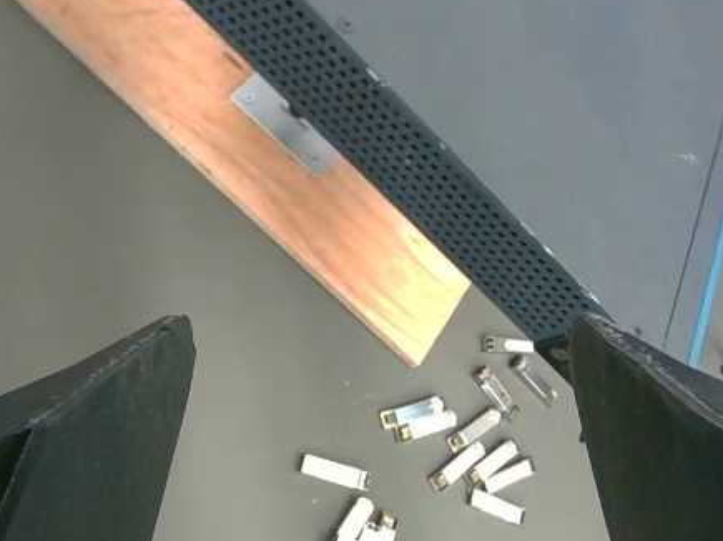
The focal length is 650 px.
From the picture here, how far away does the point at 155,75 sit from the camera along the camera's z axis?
51.7 cm

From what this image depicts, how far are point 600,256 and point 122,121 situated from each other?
0.393 m

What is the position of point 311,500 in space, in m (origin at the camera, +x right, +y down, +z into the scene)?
(-0.037, 0.170, 0.486)

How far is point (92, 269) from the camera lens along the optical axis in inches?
18.14

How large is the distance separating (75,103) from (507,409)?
17.35 inches

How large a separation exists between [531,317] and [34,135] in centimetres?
38.7

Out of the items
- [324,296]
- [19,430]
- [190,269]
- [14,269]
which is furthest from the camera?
[324,296]

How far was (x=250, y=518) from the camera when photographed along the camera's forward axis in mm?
462

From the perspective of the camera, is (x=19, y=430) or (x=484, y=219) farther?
(x=484, y=219)

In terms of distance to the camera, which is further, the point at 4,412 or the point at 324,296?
the point at 324,296

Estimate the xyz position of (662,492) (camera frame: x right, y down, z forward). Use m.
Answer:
(0.046, 0.034, 0.100)

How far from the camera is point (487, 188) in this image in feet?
0.736

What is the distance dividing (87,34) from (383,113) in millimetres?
379

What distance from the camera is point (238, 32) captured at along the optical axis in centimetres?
22.7

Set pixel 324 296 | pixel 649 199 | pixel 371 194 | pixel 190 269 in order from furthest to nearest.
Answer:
1. pixel 371 194
2. pixel 324 296
3. pixel 190 269
4. pixel 649 199

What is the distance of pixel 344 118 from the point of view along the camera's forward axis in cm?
23.3

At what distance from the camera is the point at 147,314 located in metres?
0.469

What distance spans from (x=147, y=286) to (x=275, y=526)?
19.6 cm

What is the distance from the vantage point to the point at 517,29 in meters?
0.259

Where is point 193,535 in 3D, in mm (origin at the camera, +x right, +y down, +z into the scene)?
(-112, 178, 442)

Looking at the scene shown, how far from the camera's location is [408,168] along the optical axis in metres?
0.235

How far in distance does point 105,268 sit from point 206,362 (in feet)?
0.325
